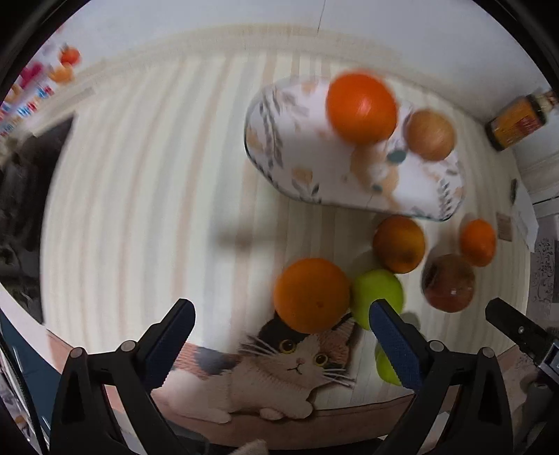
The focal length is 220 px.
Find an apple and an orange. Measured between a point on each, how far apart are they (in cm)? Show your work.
Apple: at (375, 285), depth ≈ 16.6 cm
Orange: at (311, 291), depth ≈ 15.8 cm
Offset across the image ≈ 5.7 cm
Depth offset = 16.6 − 15.8 = 0.8 cm
Total distance = √(offset across the image² + depth offset²) = √(5.7² + 0.8²) = 5.8 cm
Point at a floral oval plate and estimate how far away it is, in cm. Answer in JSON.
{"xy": [292, 142], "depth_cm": 21.2}
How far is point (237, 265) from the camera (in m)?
0.204
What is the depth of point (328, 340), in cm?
19.9
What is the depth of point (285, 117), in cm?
21.4
